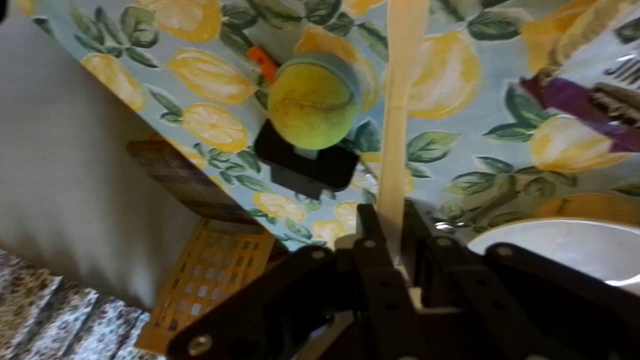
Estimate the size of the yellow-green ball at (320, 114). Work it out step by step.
Actual span ≈ 6.4 cm
Edge pixels: (274, 83), (347, 132)
Apparent span = √((347 - 274)² + (132 - 83)²) = 88 px
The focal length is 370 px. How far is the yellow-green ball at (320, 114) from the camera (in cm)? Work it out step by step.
Distance = focal length · actual span / apparent span = 370 · 6.4 / 88 = 26.9 cm
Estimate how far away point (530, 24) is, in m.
0.225
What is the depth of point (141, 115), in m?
0.444
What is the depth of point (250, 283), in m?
0.105
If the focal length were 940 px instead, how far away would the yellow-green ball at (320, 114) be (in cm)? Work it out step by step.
Distance = focal length · actual span / apparent span = 940 · 6.4 / 88 = 68.4 cm
